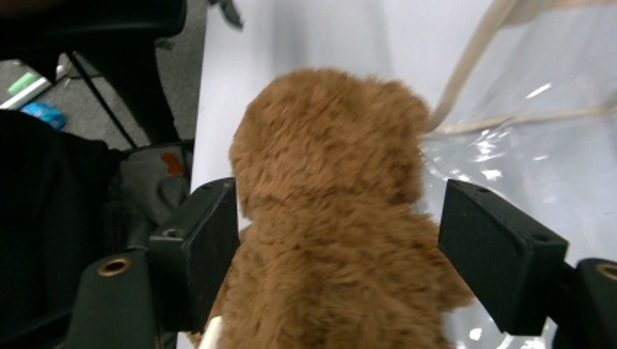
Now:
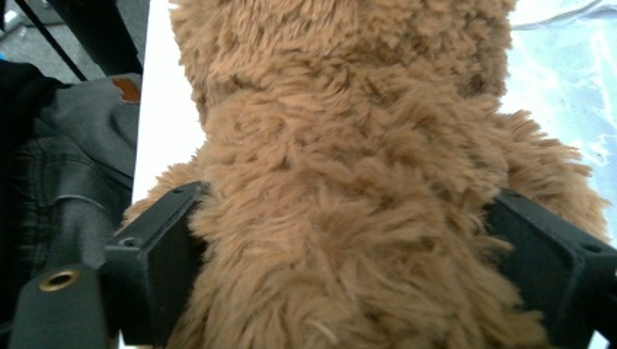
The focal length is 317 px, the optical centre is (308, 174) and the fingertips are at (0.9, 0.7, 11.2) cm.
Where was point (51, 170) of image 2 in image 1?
[120, 226]
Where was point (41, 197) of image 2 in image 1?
[114, 247]
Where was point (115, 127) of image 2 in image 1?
[161, 195]
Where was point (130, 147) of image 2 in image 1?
[171, 211]
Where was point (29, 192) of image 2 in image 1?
[106, 244]
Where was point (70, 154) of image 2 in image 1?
[132, 214]
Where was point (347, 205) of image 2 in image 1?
[324, 267]
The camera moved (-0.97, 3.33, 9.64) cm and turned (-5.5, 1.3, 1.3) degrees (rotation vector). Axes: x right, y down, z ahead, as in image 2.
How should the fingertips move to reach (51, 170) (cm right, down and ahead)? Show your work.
Same point in image 1: (120, 226)
Lens distortion: small
With the camera's turn undone = (120, 226) rotated by (5.5, -1.3, -1.3) degrees = (113, 200)
Parallax in x = 113 - 51 = 62 px
Pixels from centre = 113 - 308 = -195 px
Depth = (focal length × move right - pixels from centre × move ahead) / parallax = (317 × (-0.97) - (-195) × 9.64) / 62 = (-307.49 - (-1879.8)) / 62 = 1572.31 / 62 = 25.4 cm
Right of the camera ≈ -20.8 cm
Down from the camera ≈ -0.3 cm
From the fingertips = (right, down, depth) - fingertips = (-20.8, -0.3, 25.4) - (0.9, 0.7, 11.2) = (-21.7, -1.0, 14.2) cm
If I closed now, would that point be between the fingertips? no
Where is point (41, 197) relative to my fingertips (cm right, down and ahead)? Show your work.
Same point in image 1: (114, 247)
Lens distortion: small
With the camera's turn undone = (114, 247) rotated by (5.5, -1.3, -1.3) degrees = (109, 221)
Parallax in x = 109 - 41 = 68 px
Pixels from centre = 109 - 308 = -199 px
Depth = (focal length × move right - pixels from centre × move ahead) / parallax = (317 × (-0.97) - (-199) × 9.64) / 68 = (-307.49 - (-1918.36)) / 68 = 1610.87 / 68 = 23.7 cm
Right of the camera ≈ -20.2 cm
Down from the camera ≈ 1.7 cm
From the fingertips = (right, down, depth) - fingertips = (-20.2, 1.7, 23.7) - (0.9, 0.7, 11.2) = (-21.1, 1.0, 12.5) cm
If I closed now, would that point be between the fingertips? no
